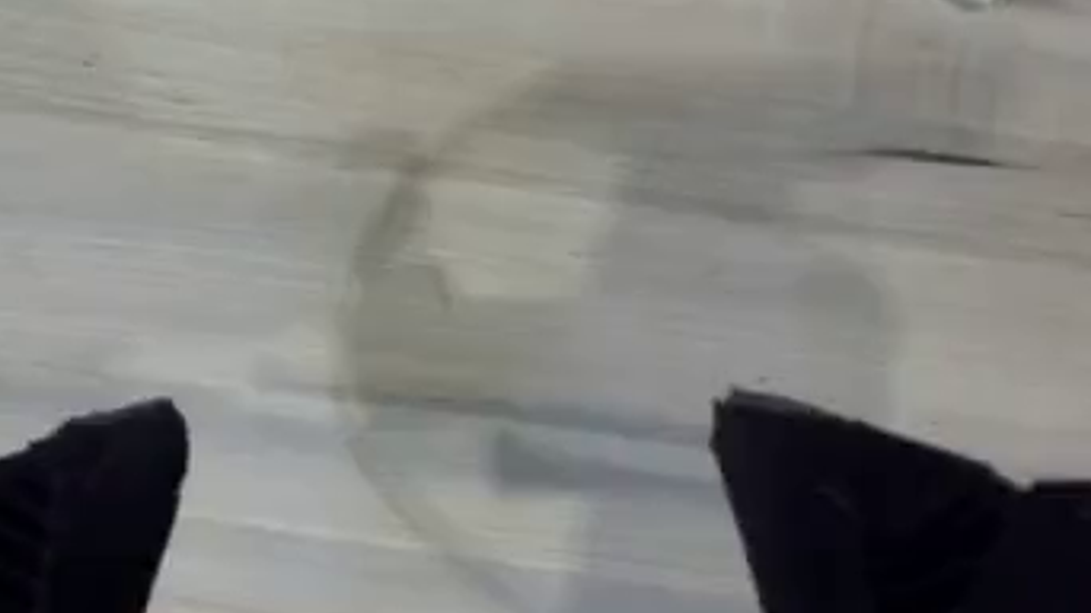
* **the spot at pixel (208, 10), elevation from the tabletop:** 0.000 meters.
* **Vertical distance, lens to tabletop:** 0.440 meters.
